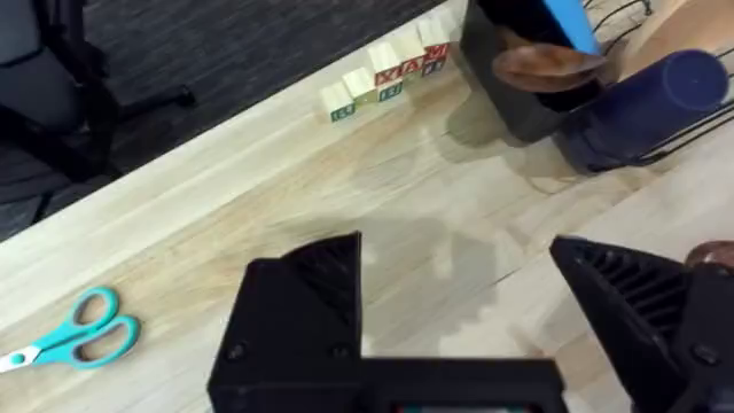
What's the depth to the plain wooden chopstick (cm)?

There isn't a plain wooden chopstick in this view.

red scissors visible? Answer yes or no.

no

